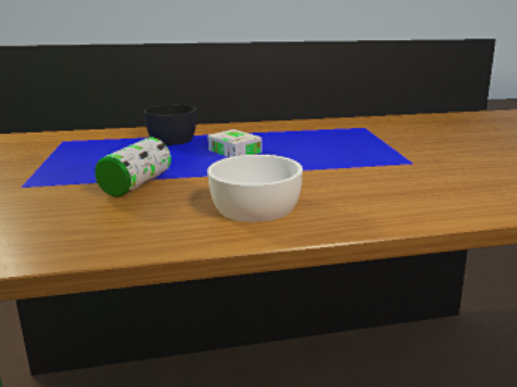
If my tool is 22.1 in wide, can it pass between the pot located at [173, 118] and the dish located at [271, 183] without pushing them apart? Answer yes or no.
no

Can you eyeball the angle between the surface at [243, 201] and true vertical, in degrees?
7

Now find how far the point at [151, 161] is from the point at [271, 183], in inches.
9.6

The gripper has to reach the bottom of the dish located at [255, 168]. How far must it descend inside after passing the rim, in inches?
2.1

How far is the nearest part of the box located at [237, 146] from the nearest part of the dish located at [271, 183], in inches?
6.3

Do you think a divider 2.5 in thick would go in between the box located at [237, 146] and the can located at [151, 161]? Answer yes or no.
yes

